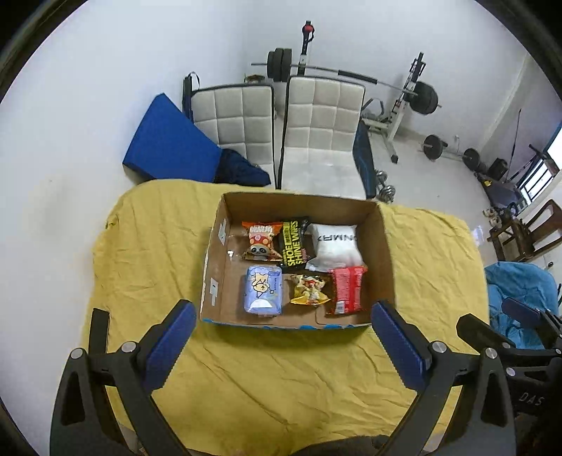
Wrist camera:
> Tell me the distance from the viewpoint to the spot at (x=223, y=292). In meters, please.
0.439 m.
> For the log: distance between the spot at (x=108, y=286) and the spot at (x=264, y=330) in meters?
0.415 m.
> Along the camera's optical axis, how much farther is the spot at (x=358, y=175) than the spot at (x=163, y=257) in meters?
0.606 m.
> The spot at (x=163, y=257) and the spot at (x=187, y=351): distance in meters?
0.226 m.
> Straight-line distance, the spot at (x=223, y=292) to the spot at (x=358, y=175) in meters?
0.931 m.
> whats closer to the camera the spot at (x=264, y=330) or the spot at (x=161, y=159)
The spot at (x=264, y=330).
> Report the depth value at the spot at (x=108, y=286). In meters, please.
0.408 m.
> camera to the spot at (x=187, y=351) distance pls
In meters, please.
0.365 m.
